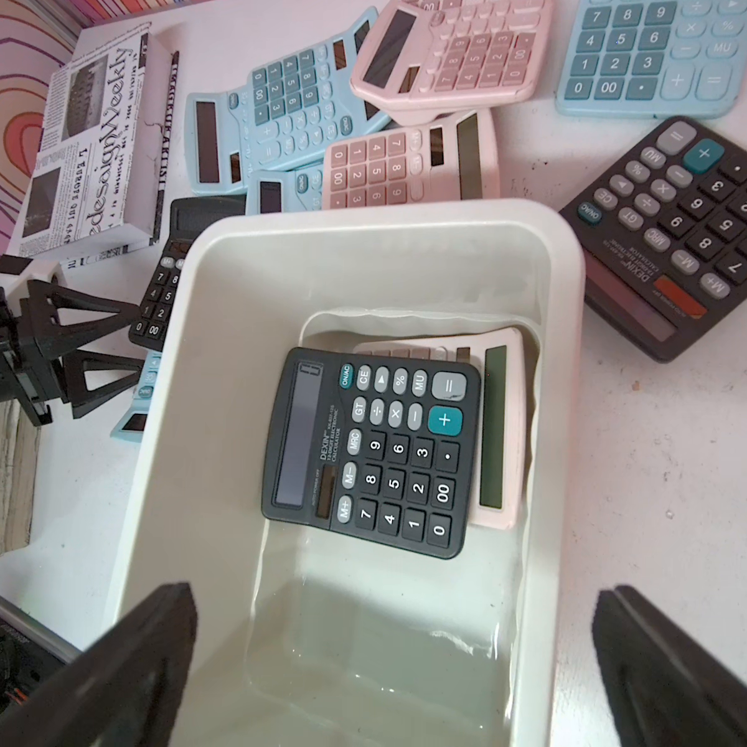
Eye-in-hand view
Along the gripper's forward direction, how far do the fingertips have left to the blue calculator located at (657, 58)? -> Roughly 12.0 inches.
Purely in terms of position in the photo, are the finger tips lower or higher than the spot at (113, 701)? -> Higher.
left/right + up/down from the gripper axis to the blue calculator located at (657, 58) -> 7.1 inches to the right; 5.6 inches up.
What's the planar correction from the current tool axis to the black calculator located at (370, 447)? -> 0.9 inches to the left; 3.3 inches down.
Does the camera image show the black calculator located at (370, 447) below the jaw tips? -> No.
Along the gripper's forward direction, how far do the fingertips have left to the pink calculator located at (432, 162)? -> Roughly 12.3 inches.
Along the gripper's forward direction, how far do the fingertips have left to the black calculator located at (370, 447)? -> Roughly 6.8 inches.
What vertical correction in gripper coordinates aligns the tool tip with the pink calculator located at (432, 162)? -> 3.1 inches up.
